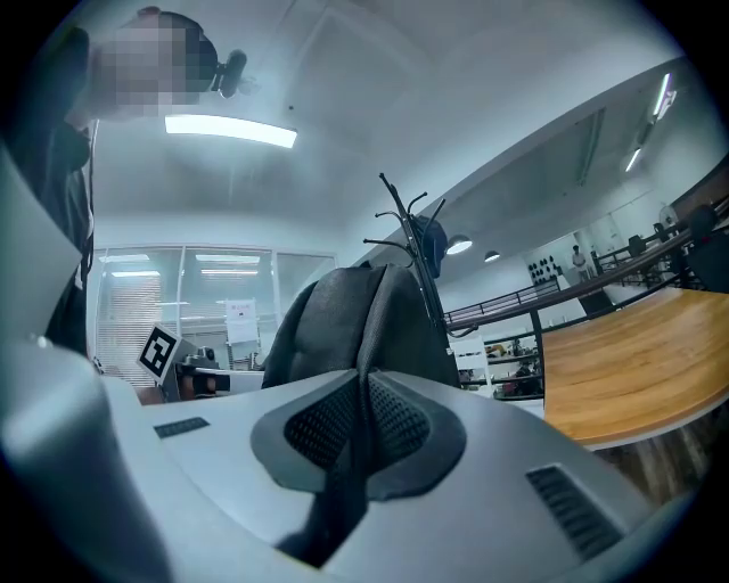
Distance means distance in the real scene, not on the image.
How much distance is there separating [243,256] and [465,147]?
2.636 m

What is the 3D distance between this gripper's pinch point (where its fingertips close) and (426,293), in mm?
560

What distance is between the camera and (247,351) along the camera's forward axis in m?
1.547

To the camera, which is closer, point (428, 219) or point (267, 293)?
point (428, 219)

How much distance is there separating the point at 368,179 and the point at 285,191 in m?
1.226

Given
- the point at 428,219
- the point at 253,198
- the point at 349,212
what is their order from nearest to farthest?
the point at 428,219
the point at 253,198
the point at 349,212

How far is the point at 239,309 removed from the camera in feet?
5.247

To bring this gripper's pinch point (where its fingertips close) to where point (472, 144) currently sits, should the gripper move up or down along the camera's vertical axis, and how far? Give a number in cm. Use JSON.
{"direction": "up", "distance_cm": 134.8}

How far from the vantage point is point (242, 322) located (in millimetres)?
1574

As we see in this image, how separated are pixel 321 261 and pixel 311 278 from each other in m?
0.306

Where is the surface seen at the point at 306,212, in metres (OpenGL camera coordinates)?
(-0.899, 1.121, -2.430)

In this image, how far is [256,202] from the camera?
6.589 feet

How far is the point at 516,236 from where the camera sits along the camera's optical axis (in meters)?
4.279

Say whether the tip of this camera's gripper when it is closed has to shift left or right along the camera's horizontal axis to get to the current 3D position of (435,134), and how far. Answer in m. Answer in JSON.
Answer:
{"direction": "right", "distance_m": 0.757}

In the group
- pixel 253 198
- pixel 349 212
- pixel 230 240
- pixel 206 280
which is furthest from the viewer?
pixel 349 212

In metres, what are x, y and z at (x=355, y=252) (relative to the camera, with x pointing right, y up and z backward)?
(-0.150, 0.497, -2.492)

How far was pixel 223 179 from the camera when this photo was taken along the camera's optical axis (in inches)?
63.56

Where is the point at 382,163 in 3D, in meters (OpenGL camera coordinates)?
(0.211, 1.631, -2.006)

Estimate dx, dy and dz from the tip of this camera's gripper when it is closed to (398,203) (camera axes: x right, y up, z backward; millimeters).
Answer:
(143, 407, -583)

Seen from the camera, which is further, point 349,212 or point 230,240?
point 349,212

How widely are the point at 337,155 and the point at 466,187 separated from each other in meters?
1.663

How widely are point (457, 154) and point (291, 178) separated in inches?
82.77

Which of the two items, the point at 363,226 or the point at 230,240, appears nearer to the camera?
the point at 230,240

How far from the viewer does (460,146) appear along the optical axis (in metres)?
1.246

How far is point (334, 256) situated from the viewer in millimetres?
2539

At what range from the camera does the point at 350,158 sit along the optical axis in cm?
202.8

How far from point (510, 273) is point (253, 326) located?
23.475ft
